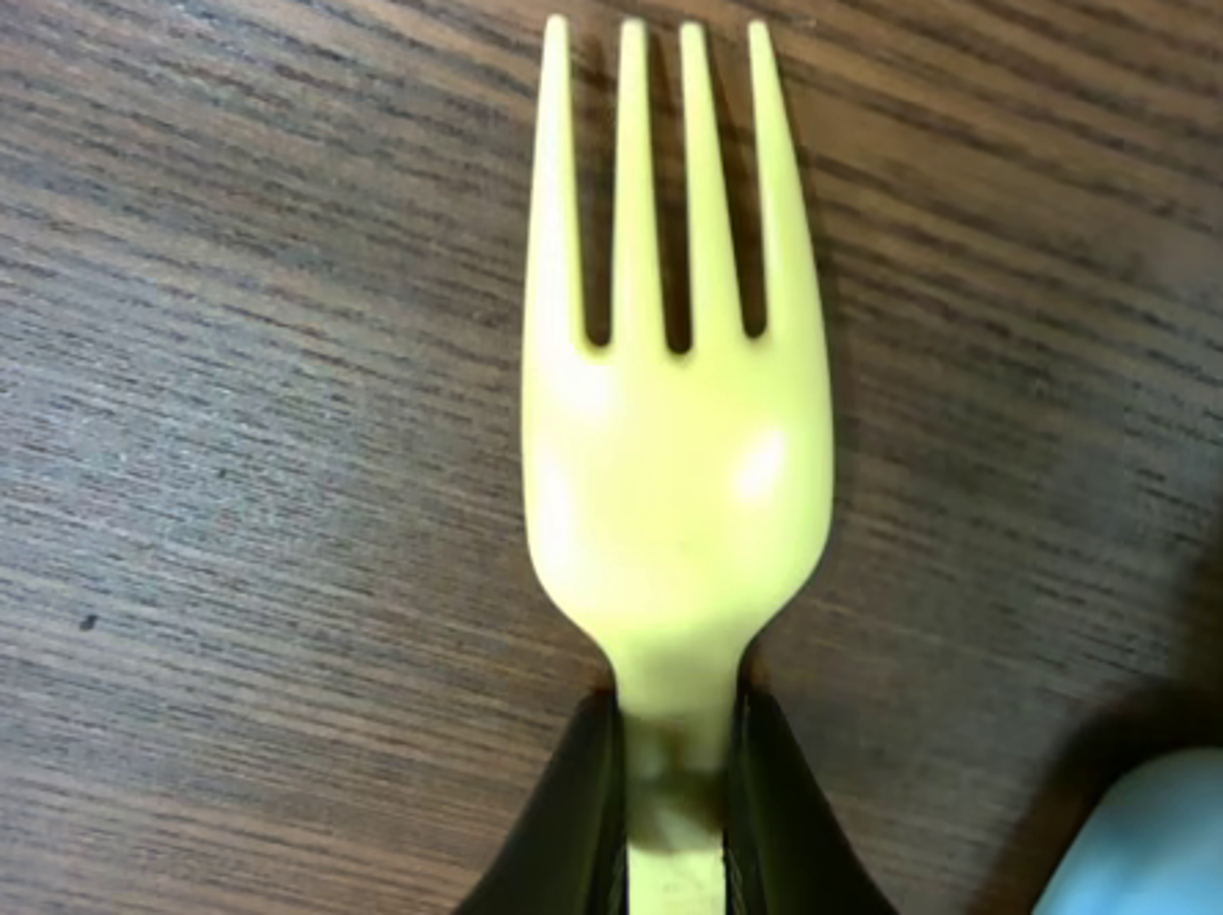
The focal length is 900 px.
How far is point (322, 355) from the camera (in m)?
0.08
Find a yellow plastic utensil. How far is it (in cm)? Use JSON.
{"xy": [674, 438], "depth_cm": 7.9}
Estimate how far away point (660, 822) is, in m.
0.09
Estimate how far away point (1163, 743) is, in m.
0.10
